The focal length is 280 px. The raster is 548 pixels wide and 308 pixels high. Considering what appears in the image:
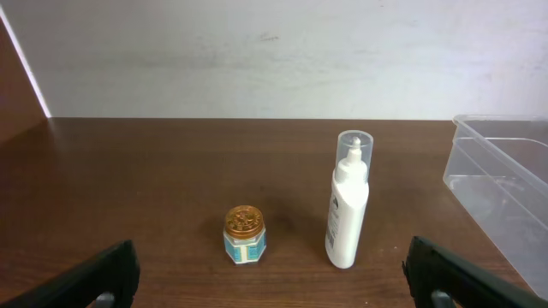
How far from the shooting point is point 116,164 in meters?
0.47

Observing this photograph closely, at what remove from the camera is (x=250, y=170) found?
0.45 meters

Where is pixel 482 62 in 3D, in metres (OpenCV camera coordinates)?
(0.418, -0.187, 0.554)

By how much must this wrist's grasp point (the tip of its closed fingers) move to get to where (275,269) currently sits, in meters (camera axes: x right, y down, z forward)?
(0.001, 0.085, 0.193)

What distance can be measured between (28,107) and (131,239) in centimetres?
51.8

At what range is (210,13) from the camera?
0.53 metres

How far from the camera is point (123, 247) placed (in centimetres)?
8.7

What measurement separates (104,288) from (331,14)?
561 mm

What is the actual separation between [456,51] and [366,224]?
1.423 feet

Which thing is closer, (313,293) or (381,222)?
(313,293)

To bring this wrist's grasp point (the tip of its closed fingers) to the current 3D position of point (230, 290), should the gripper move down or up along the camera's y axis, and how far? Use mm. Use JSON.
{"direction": "down", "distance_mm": 98}

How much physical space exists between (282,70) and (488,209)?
0.42 meters

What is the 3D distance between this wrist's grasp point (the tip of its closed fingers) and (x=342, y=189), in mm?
159

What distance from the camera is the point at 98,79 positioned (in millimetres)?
608

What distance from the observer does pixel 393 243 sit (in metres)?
0.32

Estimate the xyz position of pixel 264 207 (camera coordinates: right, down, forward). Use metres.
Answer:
(-0.015, 0.071, 0.372)

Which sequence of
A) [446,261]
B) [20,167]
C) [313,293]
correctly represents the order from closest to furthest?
[446,261], [313,293], [20,167]

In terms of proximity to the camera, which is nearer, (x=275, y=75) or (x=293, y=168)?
(x=293, y=168)

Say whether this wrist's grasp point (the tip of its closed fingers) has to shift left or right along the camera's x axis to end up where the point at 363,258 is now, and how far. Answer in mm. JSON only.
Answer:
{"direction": "right", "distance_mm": 96}

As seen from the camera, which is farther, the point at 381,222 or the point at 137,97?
the point at 137,97

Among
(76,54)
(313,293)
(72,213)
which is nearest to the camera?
(313,293)

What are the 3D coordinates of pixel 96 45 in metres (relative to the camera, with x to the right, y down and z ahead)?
(-0.372, -0.227, 0.572)

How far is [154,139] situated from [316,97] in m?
0.35

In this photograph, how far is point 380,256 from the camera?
0.988ft

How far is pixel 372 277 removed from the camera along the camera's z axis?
278 millimetres

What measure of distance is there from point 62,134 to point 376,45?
26.47 inches

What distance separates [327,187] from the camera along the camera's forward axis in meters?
0.41
